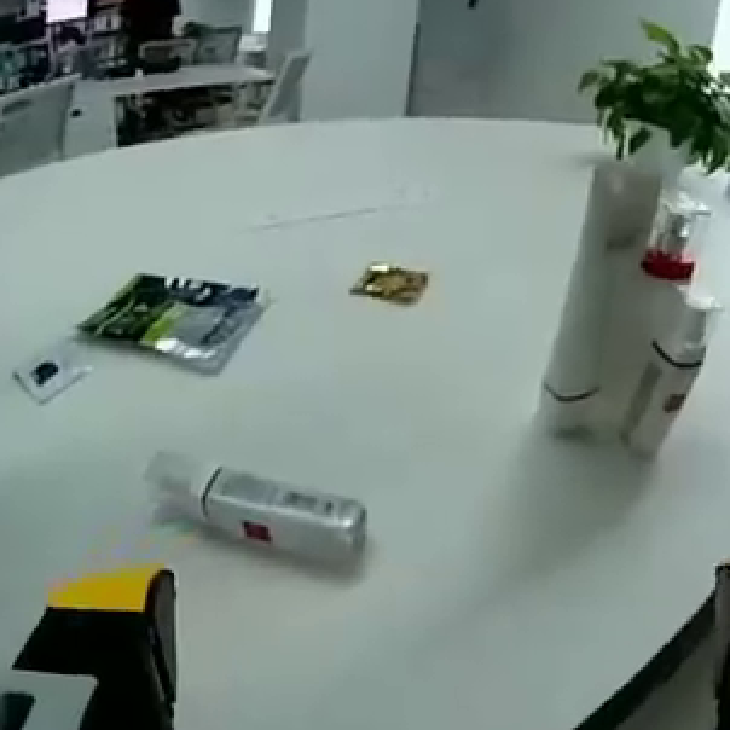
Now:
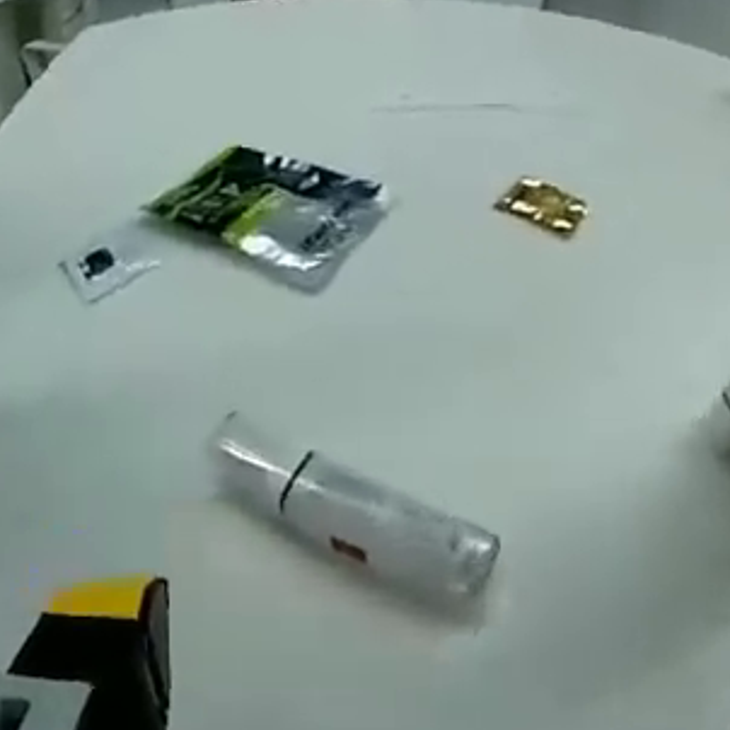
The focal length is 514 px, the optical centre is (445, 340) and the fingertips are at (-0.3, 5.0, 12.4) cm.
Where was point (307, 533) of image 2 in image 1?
[225, 528]
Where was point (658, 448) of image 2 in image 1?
[501, 438]
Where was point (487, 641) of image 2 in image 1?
[374, 589]
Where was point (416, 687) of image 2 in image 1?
[323, 629]
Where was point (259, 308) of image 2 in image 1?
[175, 390]
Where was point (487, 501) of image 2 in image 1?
[360, 493]
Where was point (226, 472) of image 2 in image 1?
[159, 496]
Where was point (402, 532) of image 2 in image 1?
[293, 510]
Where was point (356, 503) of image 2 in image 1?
[255, 492]
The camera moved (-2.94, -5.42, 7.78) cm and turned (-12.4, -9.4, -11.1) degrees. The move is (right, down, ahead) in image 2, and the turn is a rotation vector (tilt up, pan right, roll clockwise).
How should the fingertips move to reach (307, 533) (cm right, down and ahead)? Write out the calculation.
In image 1: (225, 528)
Lens distortion: significant, but it mostly cancels in the depth
With the camera's turn undone = (225, 528) rotated by (12.4, 9.4, 11.1) degrees = (308, 370)
Parallax in y = 370 − 533 = -163 px
Pixels from centre = 370 − 340 = 30 px
Depth = (focal length × move down − pixels from centre × move ahead) / parallax = (514 × (-5.42) − 30 × 7.78) / (-163) = (-2785.88 − 233.4) / (-163) = -3019.28 / (-163) = 18.5 cm
Right of the camera ≈ -5.4 cm
Down from the camera ≈ 7.5 cm
From the fingertips = (right, down, depth) − fingertips = (-5.4, 7.5, 18.5) − (-0.3, 5.0, 12.4) = (-5.1, 2.5, 6.1) cm
Would the fingertips close on that exact spot? no
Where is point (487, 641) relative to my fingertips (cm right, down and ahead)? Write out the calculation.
In image 1: (374, 589)
Lens distortion: too large to triangulate
Depth by eye ≈ 18.2 cm
Right of the camera ≈ 1.7 cm
Down from the camera ≈ 12.2 cm
From the fingertips = (right, down, depth) − fingertips = (1.7, 12.2, 18.2) − (-0.3, 5.0, 12.4) = (2.0, 7.2, 5.8) cm
Would the fingertips close on that exact spot? no
